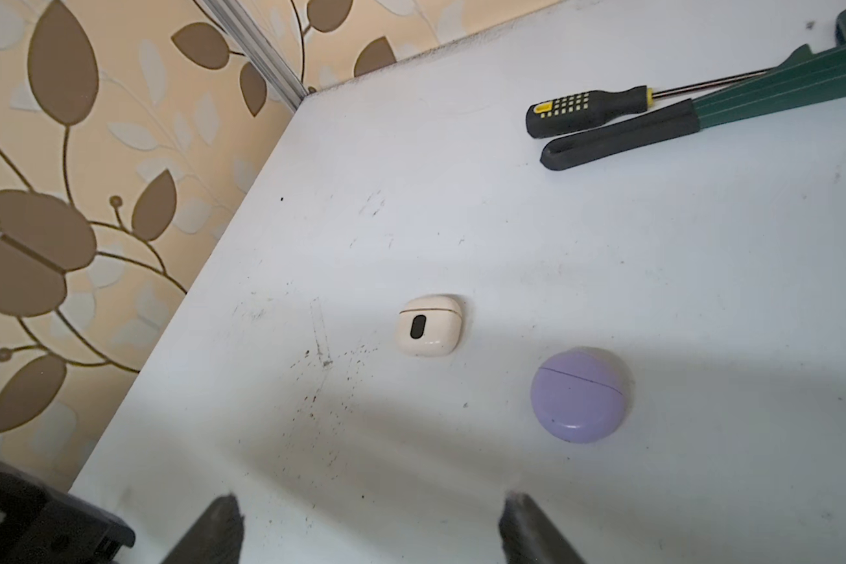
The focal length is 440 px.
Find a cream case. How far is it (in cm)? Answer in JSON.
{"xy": [430, 325], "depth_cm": 32.7}
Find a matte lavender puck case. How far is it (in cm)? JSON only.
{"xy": [580, 395], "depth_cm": 24.6}
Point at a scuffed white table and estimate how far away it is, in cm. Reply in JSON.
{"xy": [742, 365], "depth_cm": 22.7}
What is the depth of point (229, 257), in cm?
63.3
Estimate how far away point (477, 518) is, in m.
0.261
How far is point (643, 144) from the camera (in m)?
0.328
